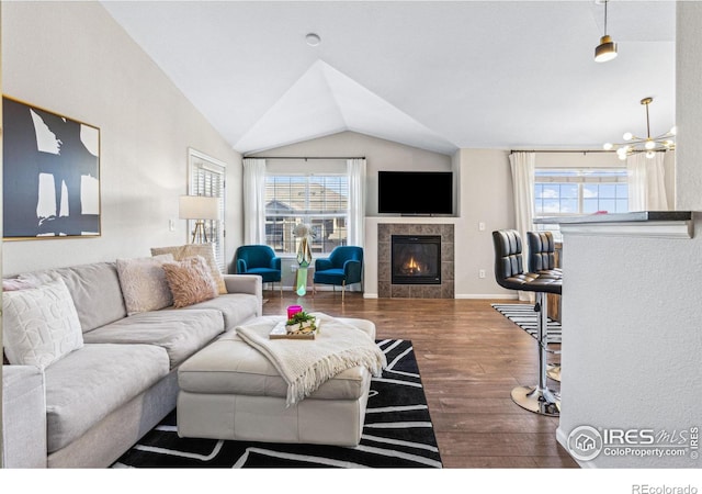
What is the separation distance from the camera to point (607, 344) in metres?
1.46

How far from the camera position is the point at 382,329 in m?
4.19

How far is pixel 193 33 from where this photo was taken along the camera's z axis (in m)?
3.47

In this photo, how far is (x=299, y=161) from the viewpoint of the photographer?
6734 millimetres

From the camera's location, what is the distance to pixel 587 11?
300 centimetres

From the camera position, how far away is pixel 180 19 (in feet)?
10.8

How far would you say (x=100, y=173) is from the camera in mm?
3141

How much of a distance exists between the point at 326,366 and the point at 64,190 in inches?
90.3

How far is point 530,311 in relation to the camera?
504cm

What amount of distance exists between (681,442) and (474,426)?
3.72ft

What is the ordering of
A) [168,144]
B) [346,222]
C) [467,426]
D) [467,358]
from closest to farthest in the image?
[467,426], [467,358], [168,144], [346,222]

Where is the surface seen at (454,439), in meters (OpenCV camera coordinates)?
(0.53, 0.98, 2.01)

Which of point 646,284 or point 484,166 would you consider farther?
point 484,166

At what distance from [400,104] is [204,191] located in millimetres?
2744

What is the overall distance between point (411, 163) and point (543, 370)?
4.68m

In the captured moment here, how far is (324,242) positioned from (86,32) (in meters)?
4.40

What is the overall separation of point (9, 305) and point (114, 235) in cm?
174

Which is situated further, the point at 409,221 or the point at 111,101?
the point at 409,221

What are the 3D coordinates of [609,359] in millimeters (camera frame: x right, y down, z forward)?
(949, 413, 1445)

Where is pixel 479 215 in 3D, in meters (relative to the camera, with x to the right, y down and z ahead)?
(1.97, -0.48, 6.02)

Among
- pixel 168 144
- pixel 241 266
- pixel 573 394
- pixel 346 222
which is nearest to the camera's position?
pixel 573 394

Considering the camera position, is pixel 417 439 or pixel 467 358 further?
pixel 467 358

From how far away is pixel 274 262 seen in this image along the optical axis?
602cm
